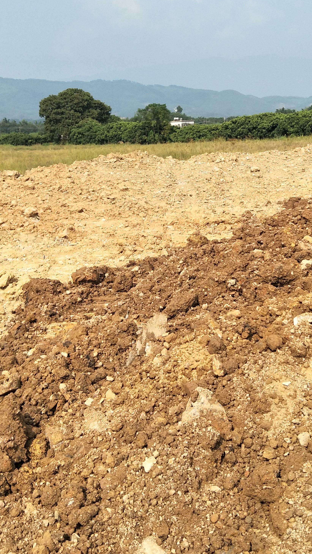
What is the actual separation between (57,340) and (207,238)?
329cm

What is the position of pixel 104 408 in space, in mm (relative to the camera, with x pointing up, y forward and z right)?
(-1026, 3927, -401)

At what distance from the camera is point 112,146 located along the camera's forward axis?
65.8ft

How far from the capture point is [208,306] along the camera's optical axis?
4.72 meters

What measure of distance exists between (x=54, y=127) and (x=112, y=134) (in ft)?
48.6

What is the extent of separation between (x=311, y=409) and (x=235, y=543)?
3.48 ft

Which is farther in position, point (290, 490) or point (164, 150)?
point (164, 150)

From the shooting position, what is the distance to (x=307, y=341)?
404cm

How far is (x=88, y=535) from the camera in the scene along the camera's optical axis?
3036 mm

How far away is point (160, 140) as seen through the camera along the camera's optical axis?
25.7 meters

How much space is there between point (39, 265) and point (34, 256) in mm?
535

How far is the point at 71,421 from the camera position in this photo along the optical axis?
3.89m

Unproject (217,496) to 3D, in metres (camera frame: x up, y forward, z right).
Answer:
(-1.35, 3.12, 0.39)

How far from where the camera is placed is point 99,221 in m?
8.89

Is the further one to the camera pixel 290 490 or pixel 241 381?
pixel 241 381

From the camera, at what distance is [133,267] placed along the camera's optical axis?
6322 millimetres

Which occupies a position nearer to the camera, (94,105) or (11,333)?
(11,333)

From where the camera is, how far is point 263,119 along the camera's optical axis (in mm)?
23754

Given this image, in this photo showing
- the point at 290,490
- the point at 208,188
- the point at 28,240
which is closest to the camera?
the point at 290,490

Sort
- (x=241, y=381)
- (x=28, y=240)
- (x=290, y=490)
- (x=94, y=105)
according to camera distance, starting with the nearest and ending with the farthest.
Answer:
(x=290, y=490)
(x=241, y=381)
(x=28, y=240)
(x=94, y=105)

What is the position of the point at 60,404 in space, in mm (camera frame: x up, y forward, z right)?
(-1024, 4042, -777)

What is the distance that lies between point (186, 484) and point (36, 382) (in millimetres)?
1652

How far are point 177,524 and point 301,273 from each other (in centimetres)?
270
